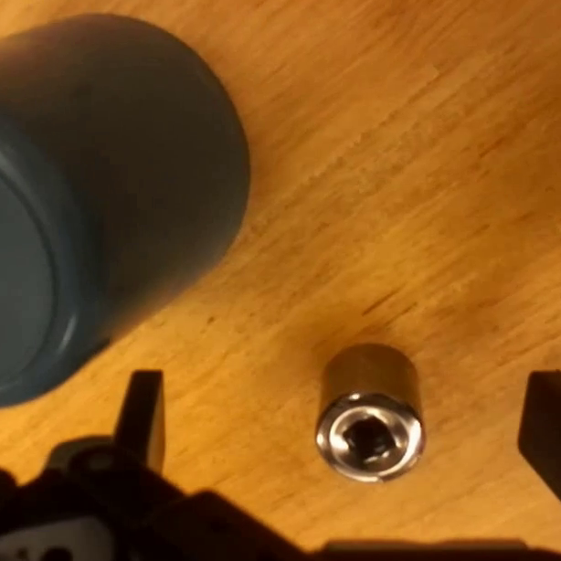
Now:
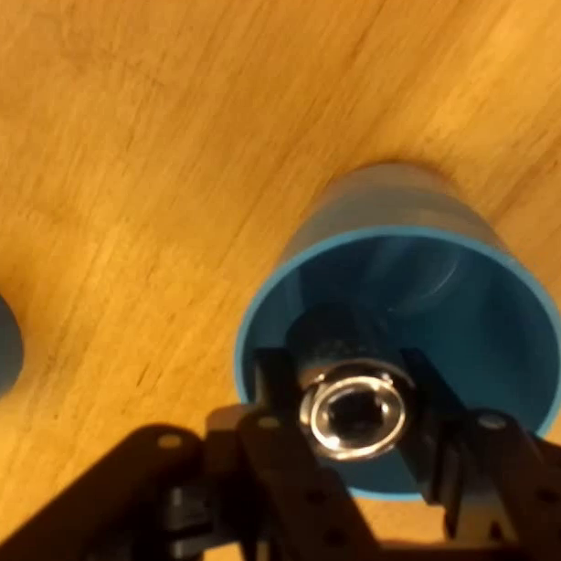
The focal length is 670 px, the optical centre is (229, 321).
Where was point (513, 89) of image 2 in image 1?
out of view
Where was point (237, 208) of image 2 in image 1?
out of view
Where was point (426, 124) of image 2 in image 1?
out of view
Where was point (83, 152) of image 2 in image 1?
out of view
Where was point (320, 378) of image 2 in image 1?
moved
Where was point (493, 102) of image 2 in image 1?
out of view
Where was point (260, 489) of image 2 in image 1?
on the gripper
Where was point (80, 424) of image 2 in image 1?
[242, 343]
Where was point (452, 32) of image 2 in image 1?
out of view
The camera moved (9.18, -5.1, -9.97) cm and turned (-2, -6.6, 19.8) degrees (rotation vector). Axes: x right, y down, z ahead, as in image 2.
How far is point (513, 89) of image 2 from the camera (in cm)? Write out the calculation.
In image 1: out of view, so can't triangulate
Estimated depth: about 20.2 cm
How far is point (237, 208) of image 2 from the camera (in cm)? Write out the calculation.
In image 1: out of view, so can't triangulate
Estimated depth: about 23.4 cm
